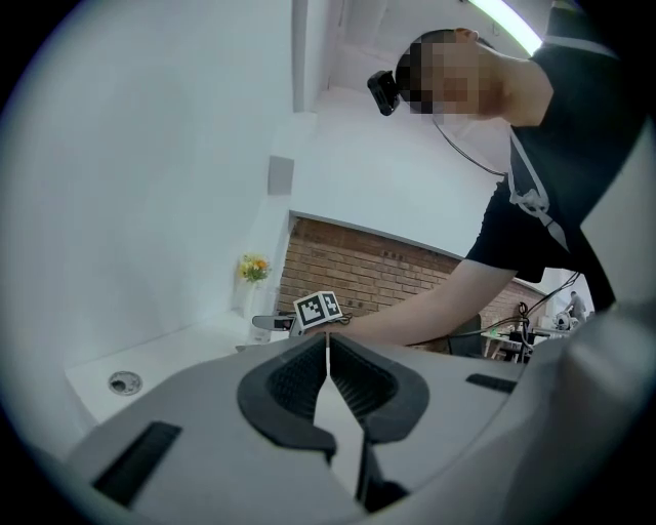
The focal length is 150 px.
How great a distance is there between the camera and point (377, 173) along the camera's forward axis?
1.046 metres

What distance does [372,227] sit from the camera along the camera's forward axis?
994 millimetres

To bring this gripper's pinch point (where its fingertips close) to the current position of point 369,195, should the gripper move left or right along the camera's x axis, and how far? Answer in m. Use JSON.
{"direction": "right", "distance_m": 0.283}

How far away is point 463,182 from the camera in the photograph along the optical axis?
3.857 feet

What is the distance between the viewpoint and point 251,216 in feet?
2.500

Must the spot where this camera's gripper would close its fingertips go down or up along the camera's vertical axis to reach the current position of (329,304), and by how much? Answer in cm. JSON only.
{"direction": "down", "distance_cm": 4.0}

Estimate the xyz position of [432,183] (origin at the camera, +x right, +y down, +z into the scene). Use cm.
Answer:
(90.0, -67.7, 110.7)

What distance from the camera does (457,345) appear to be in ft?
2.796

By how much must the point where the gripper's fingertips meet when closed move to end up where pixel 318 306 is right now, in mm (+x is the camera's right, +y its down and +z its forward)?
(-28, 41, 208)

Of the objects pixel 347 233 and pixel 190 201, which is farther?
pixel 347 233

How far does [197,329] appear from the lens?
40.5 cm

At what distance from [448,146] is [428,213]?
3.530ft

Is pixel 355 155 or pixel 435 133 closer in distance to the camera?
pixel 355 155

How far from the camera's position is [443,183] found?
1.127 metres

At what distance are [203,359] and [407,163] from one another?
1661 millimetres

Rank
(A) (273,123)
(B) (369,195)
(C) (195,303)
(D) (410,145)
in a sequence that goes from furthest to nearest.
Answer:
(D) (410,145) → (B) (369,195) → (A) (273,123) → (C) (195,303)

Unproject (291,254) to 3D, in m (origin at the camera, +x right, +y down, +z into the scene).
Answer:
(-0.249, -0.044, 1.046)

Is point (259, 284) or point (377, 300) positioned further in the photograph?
point (377, 300)

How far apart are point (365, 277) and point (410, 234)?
45.0 centimetres

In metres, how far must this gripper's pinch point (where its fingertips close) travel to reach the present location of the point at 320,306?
0.213

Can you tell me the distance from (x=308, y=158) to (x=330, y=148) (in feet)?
0.670

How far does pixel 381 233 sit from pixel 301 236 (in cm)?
55.4

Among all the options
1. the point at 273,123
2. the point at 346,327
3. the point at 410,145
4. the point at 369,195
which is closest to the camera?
the point at 346,327

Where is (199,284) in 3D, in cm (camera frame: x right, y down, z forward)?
(-45.0, 8.2, 44.8)

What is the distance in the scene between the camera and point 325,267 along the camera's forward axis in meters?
1.060

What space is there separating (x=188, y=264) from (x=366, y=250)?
1.019 meters

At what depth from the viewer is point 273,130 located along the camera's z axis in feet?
2.184
